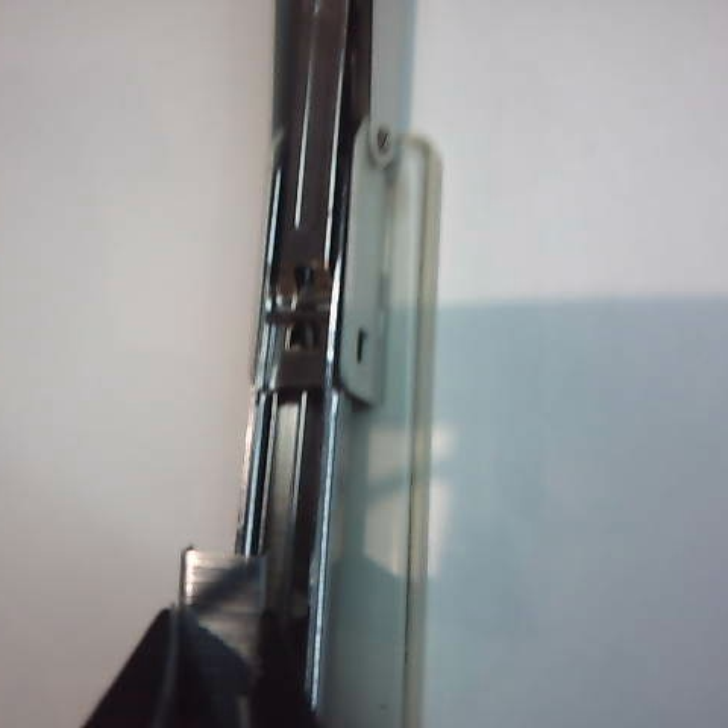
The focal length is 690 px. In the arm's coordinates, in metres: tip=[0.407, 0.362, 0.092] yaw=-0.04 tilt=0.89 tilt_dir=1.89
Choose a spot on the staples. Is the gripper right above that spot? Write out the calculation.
Staples: pixel (222, 583)
Where the gripper would land: (215, 630)
Gap right in the image ≈ 0.002 m
Gap up in the image ≈ 0.007 m
Image right, in the arm's axes = (cos(yaw), sin(yaw)) = (cos(-0.04), sin(-0.04)) = (0.999, -0.040)
Image up, in the arm's axes = (-sin(yaw), cos(yaw)) = (0.040, 0.999)
Move = gap right * image right + gap up * image up = 0.002 * (0.999, -0.040) + 0.007 * (0.040, 0.999) = (0.002, 0.007) m
Target = tip + move = (0.407, 0.362) + (0.002, 0.007) = (0.409, 0.369) m
Length of the move = sqrt(0.002^2 + 0.007^2) = 0.007 m
Lined up (within 0.02 m)? 0.007 < 0.02, so yes
